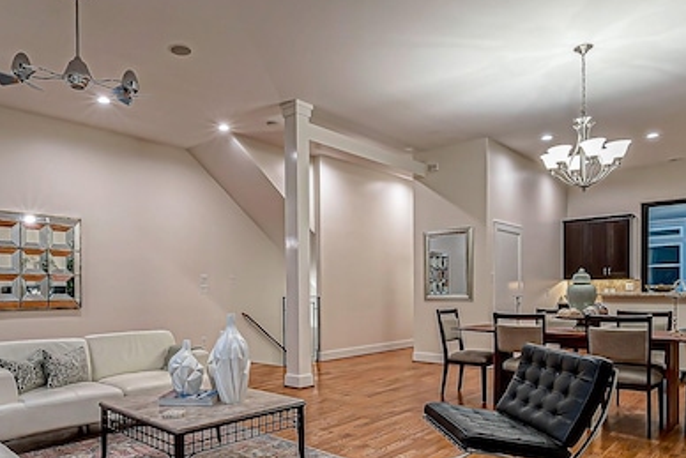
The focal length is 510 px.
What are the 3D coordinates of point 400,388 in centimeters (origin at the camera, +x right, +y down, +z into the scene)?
(63, 180, 565)

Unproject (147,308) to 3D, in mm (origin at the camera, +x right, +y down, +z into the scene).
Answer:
(-2700, 1105, 6799)

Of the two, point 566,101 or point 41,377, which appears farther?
point 566,101

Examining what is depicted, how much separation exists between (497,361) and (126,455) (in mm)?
3159

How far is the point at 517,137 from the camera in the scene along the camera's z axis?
24.3ft

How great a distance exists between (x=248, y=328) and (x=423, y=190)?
3462 mm

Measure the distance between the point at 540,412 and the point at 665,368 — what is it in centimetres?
208

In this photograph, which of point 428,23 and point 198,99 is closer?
point 428,23

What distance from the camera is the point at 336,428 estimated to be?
4044mm

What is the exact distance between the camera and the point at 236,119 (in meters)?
6.35

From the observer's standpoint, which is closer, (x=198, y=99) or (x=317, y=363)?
(x=198, y=99)

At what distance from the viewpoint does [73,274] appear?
19.8ft

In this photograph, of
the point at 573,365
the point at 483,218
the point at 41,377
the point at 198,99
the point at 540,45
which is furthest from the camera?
the point at 483,218

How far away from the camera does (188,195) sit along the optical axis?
741 cm

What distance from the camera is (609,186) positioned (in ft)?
31.2

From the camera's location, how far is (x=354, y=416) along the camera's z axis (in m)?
4.43

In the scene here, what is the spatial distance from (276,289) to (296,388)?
9.19 ft

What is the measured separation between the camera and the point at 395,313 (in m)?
9.17

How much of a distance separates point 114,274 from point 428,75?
4.55 meters

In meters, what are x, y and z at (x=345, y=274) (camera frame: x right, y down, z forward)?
(0.02, 0.76, 8.22)

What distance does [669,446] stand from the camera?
146 inches

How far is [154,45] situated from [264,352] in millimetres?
5026

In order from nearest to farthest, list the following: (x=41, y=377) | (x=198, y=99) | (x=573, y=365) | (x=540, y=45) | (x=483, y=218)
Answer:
(x=573, y=365), (x=41, y=377), (x=540, y=45), (x=198, y=99), (x=483, y=218)
